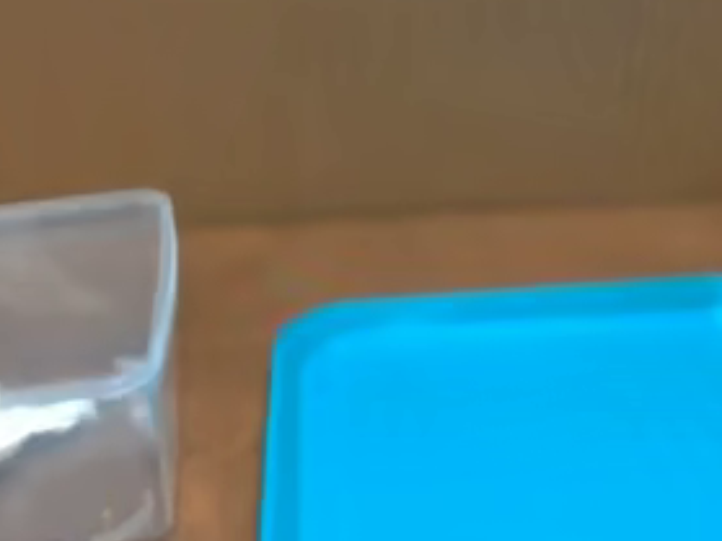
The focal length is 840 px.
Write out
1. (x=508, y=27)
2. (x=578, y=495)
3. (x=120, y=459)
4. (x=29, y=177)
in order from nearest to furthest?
(x=120, y=459), (x=578, y=495), (x=508, y=27), (x=29, y=177)

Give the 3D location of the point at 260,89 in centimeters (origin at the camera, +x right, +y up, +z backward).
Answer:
(-7.4, 13.0, -60.9)

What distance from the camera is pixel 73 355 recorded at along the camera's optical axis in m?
0.487

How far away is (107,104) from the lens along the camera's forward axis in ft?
2.019

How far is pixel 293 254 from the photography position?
1.978ft

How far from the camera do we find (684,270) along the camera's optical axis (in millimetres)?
558

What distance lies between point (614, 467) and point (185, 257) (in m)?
0.340

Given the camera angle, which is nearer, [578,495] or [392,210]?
[578,495]

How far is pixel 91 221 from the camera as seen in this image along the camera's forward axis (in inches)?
17.90

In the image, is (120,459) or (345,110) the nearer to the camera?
(120,459)

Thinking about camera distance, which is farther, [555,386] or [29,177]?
[29,177]

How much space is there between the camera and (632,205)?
2.105 ft

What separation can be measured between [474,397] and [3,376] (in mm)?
273

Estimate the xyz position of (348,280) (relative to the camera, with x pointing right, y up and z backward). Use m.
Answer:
(-0.010, -0.007, -0.565)

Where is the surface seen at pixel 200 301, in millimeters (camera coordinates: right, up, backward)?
(-107, -21, -550)

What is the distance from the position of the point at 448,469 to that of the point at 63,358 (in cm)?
23.9

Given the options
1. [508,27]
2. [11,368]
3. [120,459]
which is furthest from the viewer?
[508,27]

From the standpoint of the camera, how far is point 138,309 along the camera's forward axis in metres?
0.479

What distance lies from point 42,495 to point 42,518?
0.015 m

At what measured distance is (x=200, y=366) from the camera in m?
0.486

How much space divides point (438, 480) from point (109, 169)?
1.250 feet

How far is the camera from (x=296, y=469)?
40.0 centimetres
